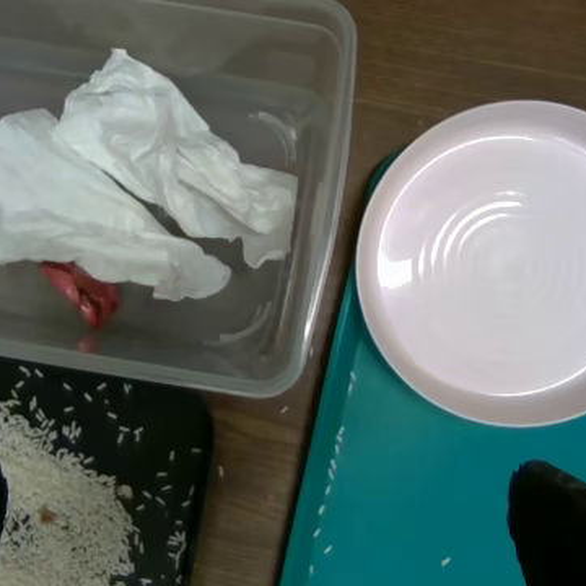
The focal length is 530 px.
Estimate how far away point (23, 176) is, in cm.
30.4
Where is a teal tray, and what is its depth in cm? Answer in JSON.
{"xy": [406, 515], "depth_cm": 32.2}
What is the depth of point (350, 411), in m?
0.328
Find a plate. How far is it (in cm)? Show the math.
Pixel: (524, 244)
Opposite edges: (522, 101), (522, 425)
Size in the image = 425 - 101 = 324 px
Real size ≈ 19.0 cm
Depth = focal length · real size / size in the image = 530 · 19.0 / 324 = 31.1 cm
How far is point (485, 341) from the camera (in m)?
0.321
